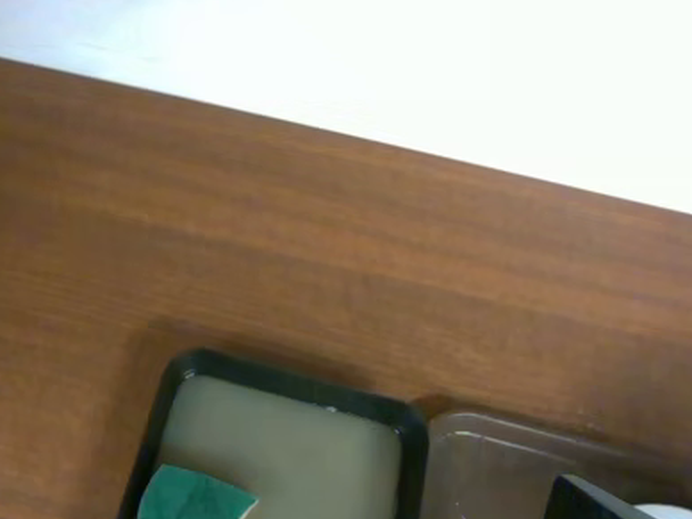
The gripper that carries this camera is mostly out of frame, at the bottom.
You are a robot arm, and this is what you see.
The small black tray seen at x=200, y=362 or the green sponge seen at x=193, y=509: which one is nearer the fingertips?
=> green sponge
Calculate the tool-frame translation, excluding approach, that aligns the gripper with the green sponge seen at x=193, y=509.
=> left by 4.5 cm, down by 20.6 cm
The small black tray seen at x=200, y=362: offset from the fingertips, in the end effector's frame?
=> left by 4.7 cm, down by 15.4 cm, forward by 29.9 cm
